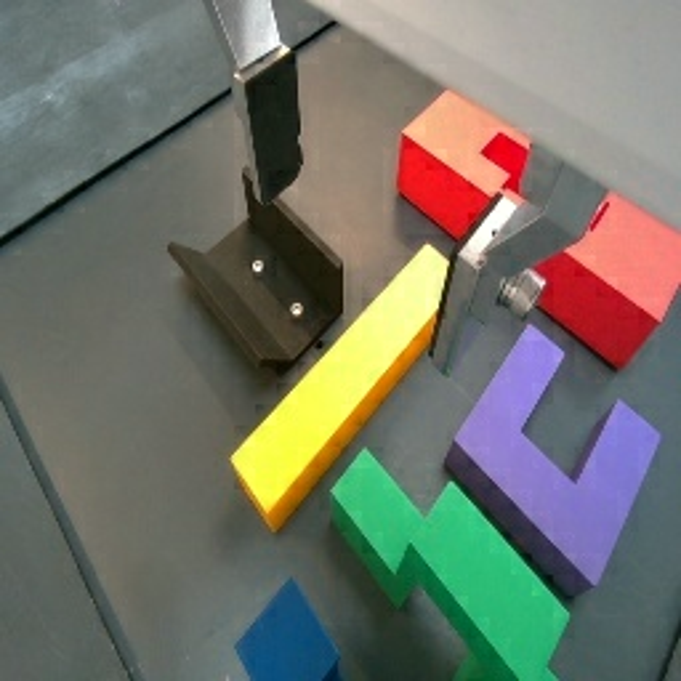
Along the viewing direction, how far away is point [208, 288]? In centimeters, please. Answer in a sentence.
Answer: The distance between the lens and point [208, 288] is 31.8 centimeters.
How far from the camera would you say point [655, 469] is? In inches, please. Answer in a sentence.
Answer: From the viewpoint of this photo, point [655, 469] is 11.6 inches away.
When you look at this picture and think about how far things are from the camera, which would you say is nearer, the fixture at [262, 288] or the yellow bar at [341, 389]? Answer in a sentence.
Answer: Looking at the fixture at [262, 288] and the yellow bar at [341, 389], what sits nearer the lens is the yellow bar.
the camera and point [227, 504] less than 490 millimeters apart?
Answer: yep
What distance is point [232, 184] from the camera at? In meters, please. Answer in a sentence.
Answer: Point [232, 184] appears at a camera distance of 0.423 meters.
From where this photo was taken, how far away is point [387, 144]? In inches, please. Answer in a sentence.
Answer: Along the camera's viewing axis, point [387, 144] is 17.7 inches out.
